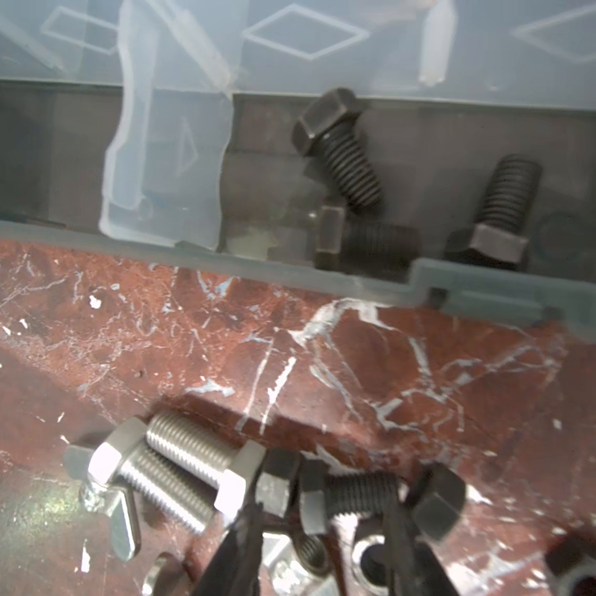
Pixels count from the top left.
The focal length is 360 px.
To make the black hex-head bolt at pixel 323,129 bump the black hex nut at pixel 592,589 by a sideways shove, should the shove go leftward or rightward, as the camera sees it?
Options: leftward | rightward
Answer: rightward
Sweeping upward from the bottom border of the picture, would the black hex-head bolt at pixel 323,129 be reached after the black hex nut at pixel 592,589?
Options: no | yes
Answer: yes
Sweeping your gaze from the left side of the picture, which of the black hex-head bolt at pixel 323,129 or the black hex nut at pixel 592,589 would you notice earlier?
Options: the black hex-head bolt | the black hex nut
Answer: the black hex-head bolt
